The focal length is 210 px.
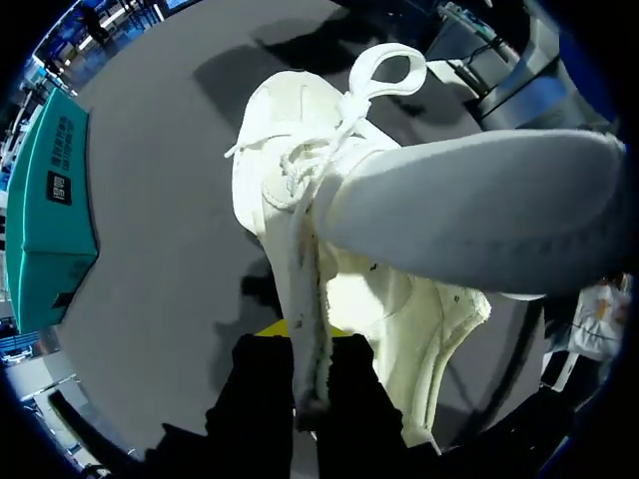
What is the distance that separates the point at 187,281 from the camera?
0.197 meters

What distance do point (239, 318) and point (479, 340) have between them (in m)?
0.328

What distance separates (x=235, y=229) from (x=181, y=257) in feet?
0.236

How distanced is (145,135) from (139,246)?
162 millimetres

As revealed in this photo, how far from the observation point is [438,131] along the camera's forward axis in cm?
22.7

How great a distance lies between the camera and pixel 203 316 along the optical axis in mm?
195

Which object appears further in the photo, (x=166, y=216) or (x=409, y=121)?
(x=409, y=121)

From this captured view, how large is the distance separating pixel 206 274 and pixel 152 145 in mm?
196

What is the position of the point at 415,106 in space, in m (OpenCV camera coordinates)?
(0.147, -0.185, 0.228)

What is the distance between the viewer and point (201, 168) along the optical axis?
0.207m

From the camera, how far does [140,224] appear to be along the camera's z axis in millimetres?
198

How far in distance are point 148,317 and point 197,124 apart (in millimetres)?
250

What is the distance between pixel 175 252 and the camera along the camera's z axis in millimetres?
199

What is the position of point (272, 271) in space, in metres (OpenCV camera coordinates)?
(-0.038, 0.033, 0.203)

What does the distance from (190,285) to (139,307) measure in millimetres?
94

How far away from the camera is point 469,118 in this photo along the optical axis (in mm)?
235

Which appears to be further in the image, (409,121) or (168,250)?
(409,121)

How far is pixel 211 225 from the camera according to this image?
0.203 metres

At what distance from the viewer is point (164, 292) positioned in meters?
0.194

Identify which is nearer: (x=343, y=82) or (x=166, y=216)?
(x=166, y=216)

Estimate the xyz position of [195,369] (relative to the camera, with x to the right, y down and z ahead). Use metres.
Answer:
(-0.139, 0.158, 0.188)
